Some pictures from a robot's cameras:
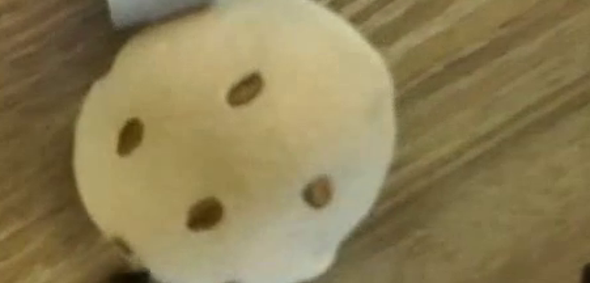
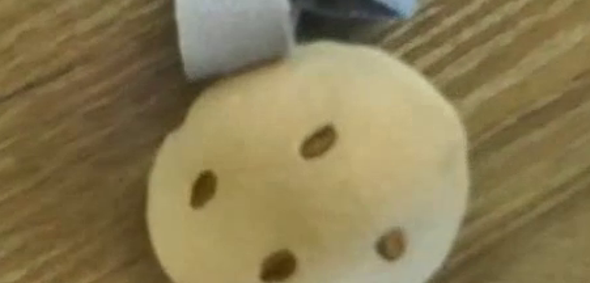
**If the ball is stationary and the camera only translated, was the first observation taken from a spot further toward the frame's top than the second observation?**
no

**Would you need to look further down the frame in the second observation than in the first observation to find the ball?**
yes

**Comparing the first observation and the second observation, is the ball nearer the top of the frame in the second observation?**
no

